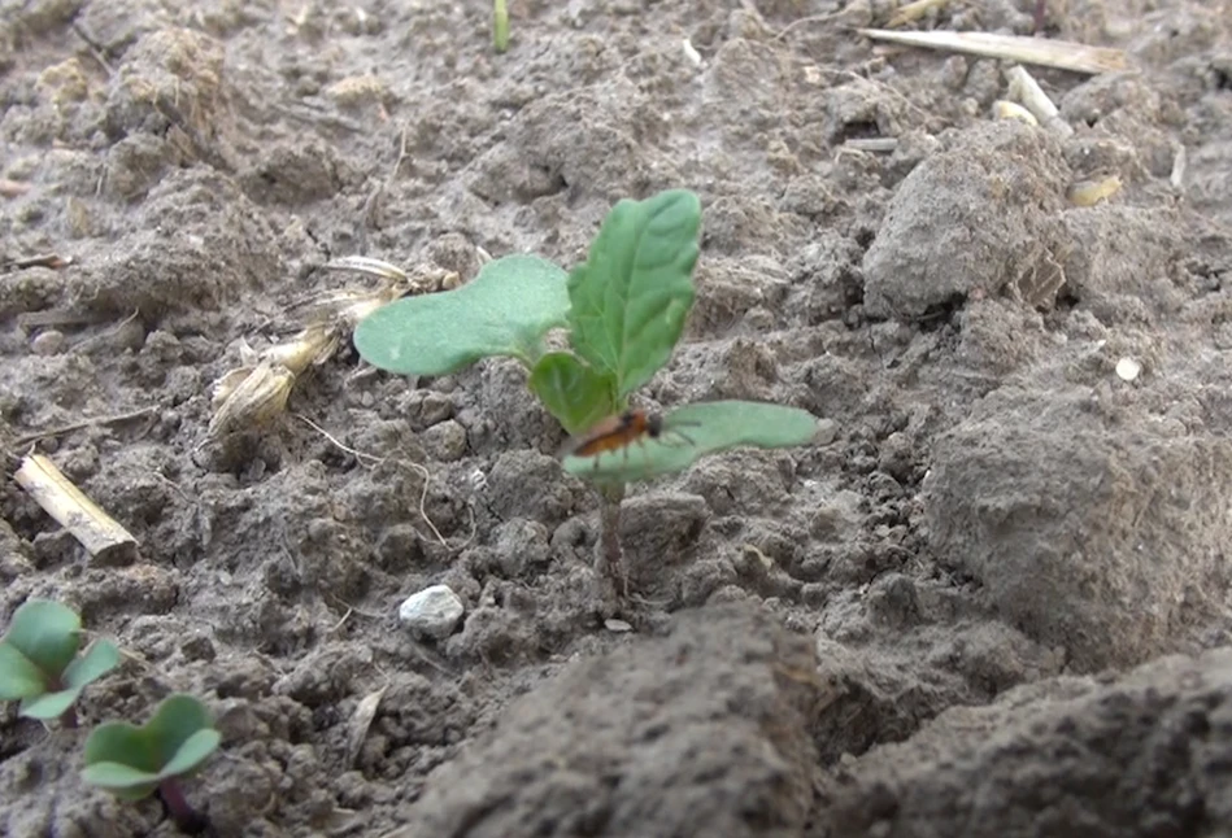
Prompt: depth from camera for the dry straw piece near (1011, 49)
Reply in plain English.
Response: The dry straw piece near (1011, 49) sits about 20.3 centimetres away.

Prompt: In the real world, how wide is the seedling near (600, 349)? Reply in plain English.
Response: Somewhere near 3.0 centimetres.

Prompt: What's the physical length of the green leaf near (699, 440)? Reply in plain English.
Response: It's 1.6 centimetres long.

